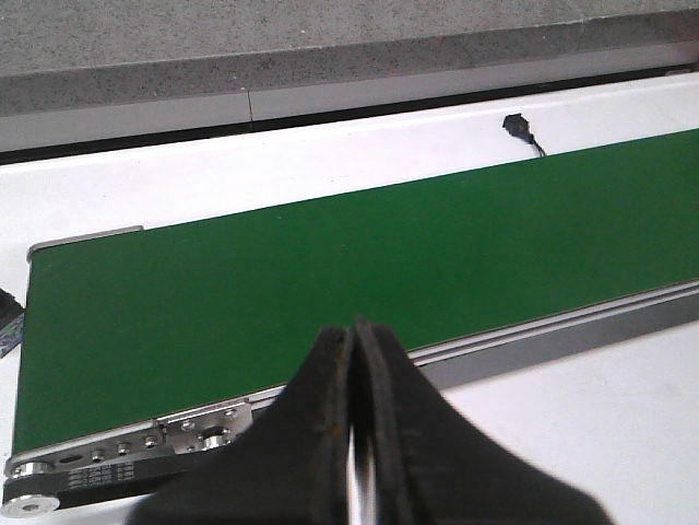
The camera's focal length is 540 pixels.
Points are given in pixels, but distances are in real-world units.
point-to-point distance pixel x=615, y=409–pixel x=324, y=467: 16.4 inches
depth reading for pixel x=627, y=154: 19.3 inches
viewer distance to pixel x=255, y=407: 13.0 inches
